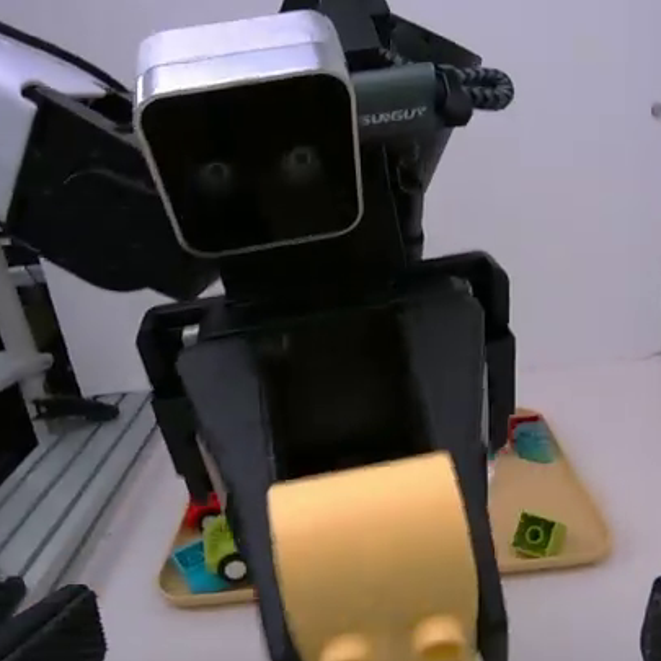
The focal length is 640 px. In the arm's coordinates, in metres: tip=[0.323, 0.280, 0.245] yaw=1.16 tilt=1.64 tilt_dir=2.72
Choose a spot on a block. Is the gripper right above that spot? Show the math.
Block: pixel (376, 555)
Spot straight below the gripper: below the picture
Offset right in the picture ≈ 0.001 m
Offset up in the picture ≈ 0.011 m
Picture right, in the arm's axes = (cos(yaw), sin(yaw)) = (cos(1.16), sin(1.16)) = (0.399, 0.917)
Picture up, in the arm's axes = (-sin(yaw), cos(yaw)) = (-0.917, 0.399)
Move = offset right × picture right + offset up × picture up = 0.001 × (0.399, 0.917) + 0.011 × (-0.917, 0.399) = (-0.010, 0.005) m
New position = tip + move = (0.323, 0.280) + (-0.010, 0.005) = (0.313, 0.285) m
Length of the move = √((-0.010)² + 0.005²) = 0.011 m
Lined up (within 0.02 m)? 0.011 < 0.02, so yes
